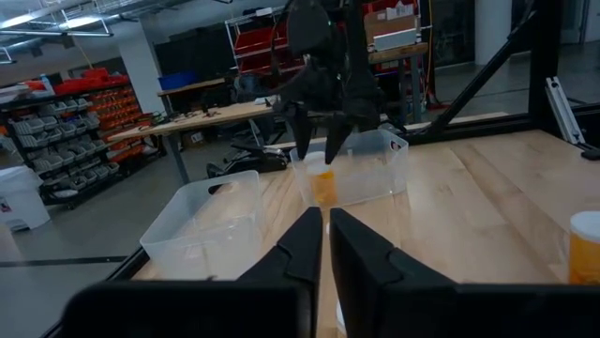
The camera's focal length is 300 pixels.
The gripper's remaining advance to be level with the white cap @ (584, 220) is 6in.
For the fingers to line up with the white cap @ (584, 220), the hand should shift 10in to the right.
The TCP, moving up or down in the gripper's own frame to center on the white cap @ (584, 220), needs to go 3in down.
